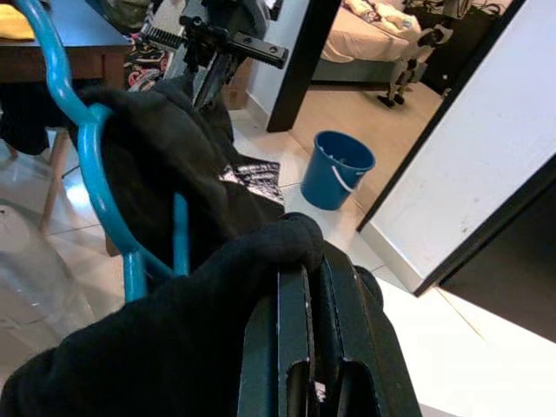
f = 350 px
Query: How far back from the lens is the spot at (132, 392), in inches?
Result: That's 3.3 in.
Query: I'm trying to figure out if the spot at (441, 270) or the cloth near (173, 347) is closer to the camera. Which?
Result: It looks like the cloth near (173, 347) is nearer.
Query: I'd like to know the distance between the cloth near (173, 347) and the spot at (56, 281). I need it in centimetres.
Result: About 47.5 cm apart.
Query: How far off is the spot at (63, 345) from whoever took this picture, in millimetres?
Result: Around 89 mm.
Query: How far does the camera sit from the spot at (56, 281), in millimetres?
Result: 465 mm, roughly.
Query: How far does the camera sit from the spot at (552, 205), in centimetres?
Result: The camera is 100.9 cm from the spot at (552, 205).
